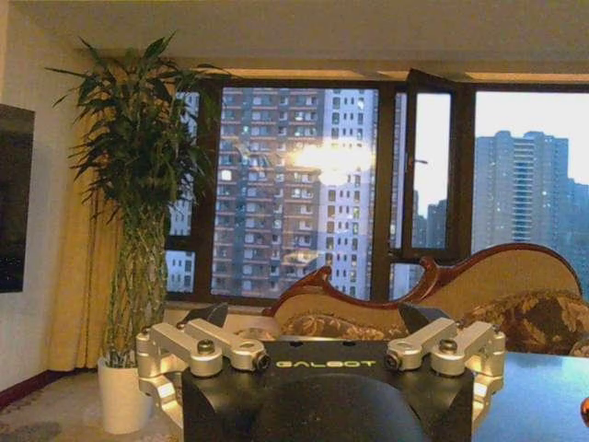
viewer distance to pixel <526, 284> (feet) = 5.8
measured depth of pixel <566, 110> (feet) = 8.3
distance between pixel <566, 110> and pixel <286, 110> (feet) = 6.4
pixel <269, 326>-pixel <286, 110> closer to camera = pixel <269, 326>
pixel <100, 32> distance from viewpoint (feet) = 6.2
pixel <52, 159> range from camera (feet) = 6.5
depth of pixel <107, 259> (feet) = 7.1
